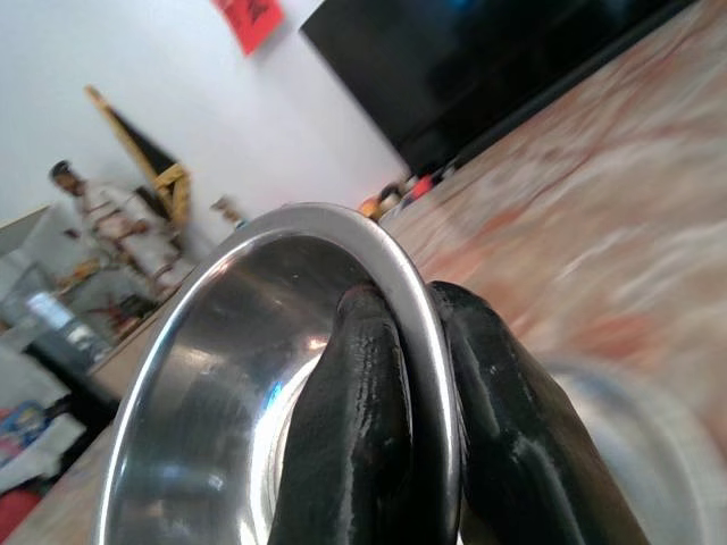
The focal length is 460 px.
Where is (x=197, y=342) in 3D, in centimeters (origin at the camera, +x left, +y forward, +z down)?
(5.4, 15.3, 2.4)

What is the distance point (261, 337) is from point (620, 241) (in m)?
0.305

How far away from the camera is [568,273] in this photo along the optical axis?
1.190ft

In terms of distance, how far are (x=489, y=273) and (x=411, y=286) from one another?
395 mm

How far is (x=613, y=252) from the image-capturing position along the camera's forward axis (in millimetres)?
343

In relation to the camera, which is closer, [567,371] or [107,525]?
[107,525]

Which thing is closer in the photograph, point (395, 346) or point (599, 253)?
point (395, 346)

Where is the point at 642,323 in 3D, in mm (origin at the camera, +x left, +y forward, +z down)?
(-168, 272, 32)

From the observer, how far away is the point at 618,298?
301 millimetres

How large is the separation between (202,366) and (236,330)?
1.7 cm

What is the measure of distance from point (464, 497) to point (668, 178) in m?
0.401

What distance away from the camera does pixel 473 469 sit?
6.2 centimetres

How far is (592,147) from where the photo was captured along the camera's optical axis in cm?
52.3

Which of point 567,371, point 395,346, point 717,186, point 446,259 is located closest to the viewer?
point 395,346

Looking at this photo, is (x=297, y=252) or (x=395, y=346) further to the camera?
(x=297, y=252)

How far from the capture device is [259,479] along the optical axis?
0.152 meters

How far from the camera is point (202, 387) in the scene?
15.4cm

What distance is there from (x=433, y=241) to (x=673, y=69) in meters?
0.352

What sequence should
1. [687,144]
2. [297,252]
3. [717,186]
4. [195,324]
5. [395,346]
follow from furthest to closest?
[687,144] → [717,186] → [195,324] → [297,252] → [395,346]

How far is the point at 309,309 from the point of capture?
0.486 feet

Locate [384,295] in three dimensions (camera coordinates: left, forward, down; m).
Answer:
(-0.004, 0.086, 0.005)

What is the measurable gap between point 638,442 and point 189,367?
172mm

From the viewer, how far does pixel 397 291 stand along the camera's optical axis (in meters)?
0.083
